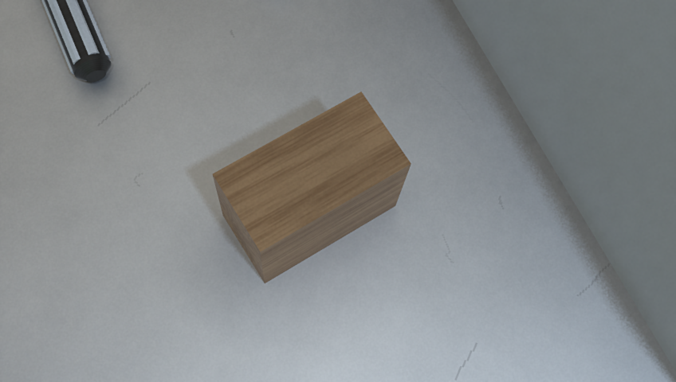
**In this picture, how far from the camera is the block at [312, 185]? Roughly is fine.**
26 cm.

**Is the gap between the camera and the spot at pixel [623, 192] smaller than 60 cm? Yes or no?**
Yes.

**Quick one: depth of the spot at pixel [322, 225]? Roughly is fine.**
26 cm.

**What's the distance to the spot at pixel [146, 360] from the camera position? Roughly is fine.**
28 cm.

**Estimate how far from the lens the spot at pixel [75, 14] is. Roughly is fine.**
30 cm.

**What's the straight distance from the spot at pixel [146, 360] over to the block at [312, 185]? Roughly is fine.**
8 cm.

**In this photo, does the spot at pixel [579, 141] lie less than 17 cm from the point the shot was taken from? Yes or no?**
No.

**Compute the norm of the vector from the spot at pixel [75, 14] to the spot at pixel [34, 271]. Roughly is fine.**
9 cm.

